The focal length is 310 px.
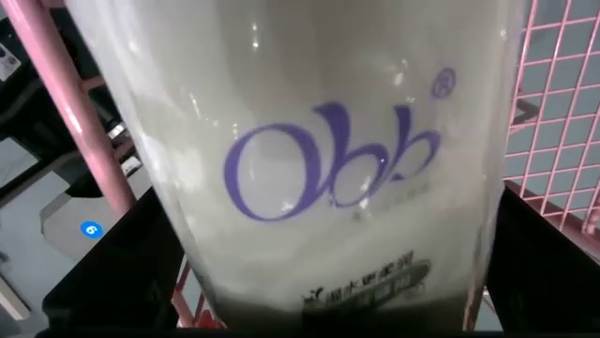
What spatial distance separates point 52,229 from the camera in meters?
0.695

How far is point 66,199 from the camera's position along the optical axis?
2.198 feet

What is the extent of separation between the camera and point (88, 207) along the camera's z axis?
2.195 ft

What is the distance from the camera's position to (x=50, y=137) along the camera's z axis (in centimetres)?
62.1

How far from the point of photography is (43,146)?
623 mm
